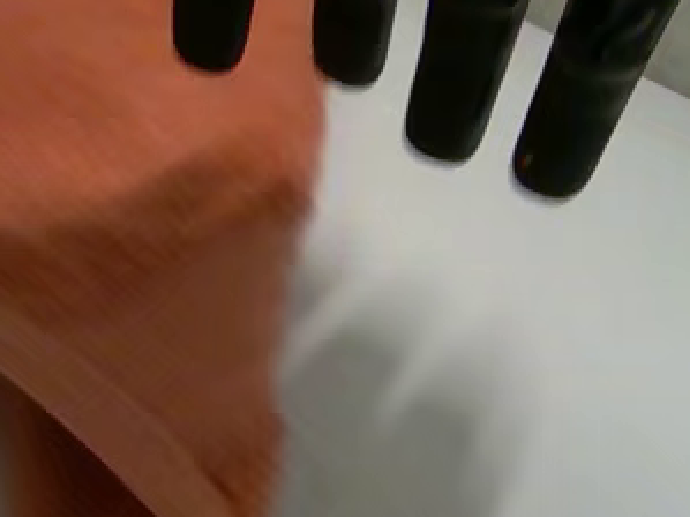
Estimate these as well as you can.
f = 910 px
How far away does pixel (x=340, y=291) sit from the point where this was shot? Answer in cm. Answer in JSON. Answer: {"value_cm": 22.3}
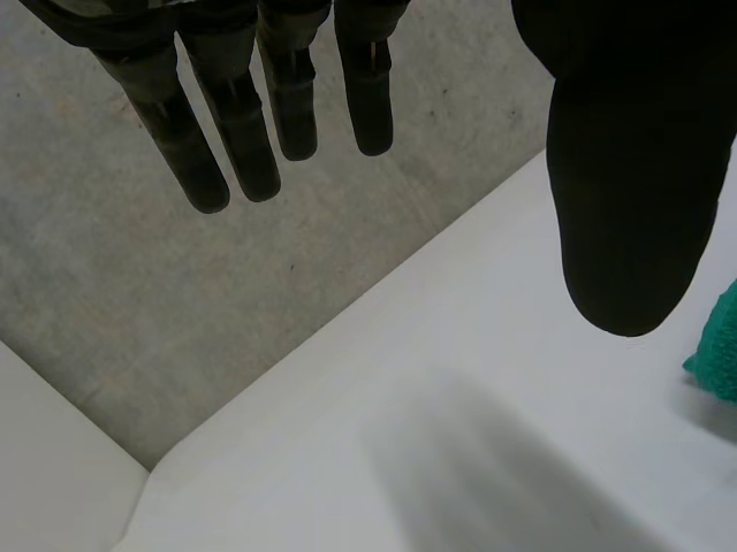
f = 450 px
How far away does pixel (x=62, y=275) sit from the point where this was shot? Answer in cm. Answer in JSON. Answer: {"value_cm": 60.7}
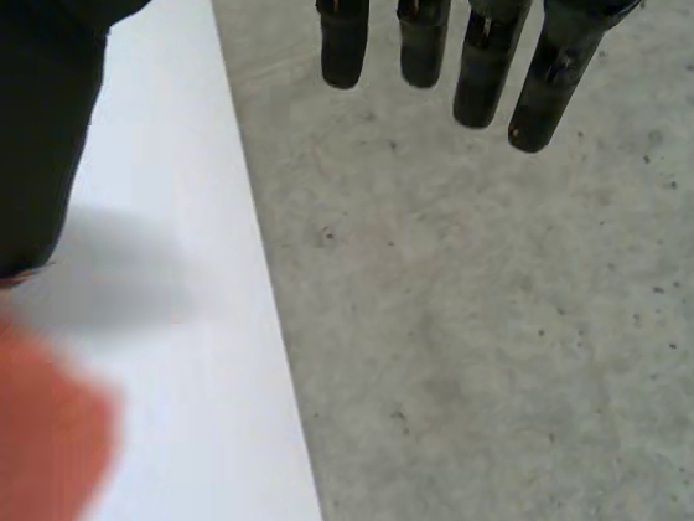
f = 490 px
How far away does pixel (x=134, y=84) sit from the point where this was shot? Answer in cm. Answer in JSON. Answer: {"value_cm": 36.8}
